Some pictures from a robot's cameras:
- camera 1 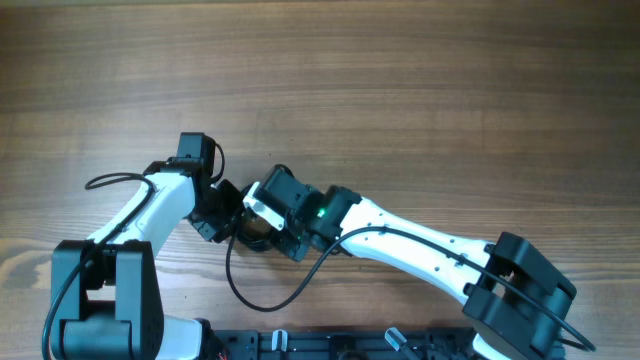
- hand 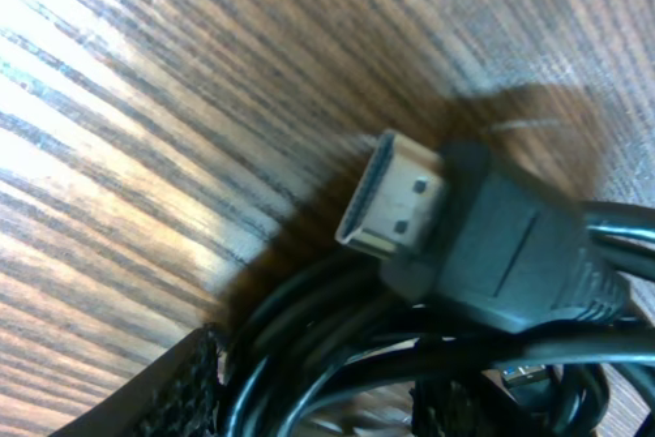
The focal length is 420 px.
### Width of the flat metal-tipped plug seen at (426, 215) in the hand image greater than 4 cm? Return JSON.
{"estimate": false}

